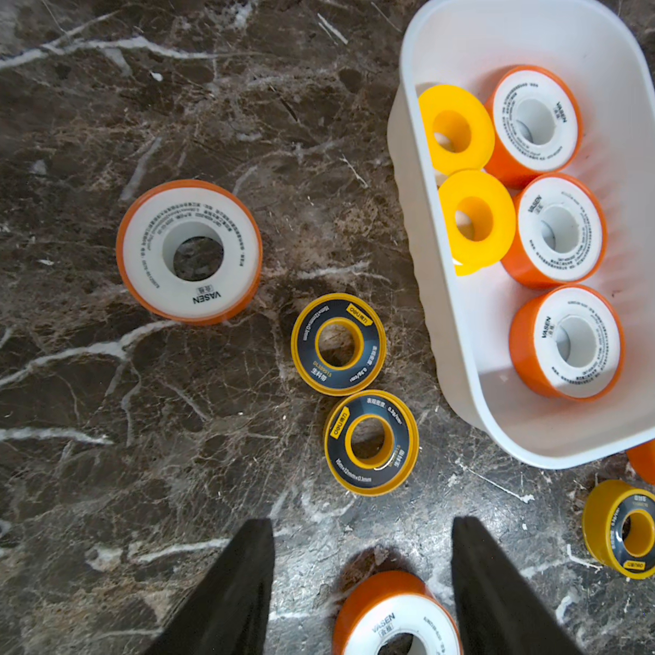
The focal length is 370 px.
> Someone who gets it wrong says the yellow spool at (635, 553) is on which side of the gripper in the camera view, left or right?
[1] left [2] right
[1]
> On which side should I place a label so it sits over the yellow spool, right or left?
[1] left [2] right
[2]
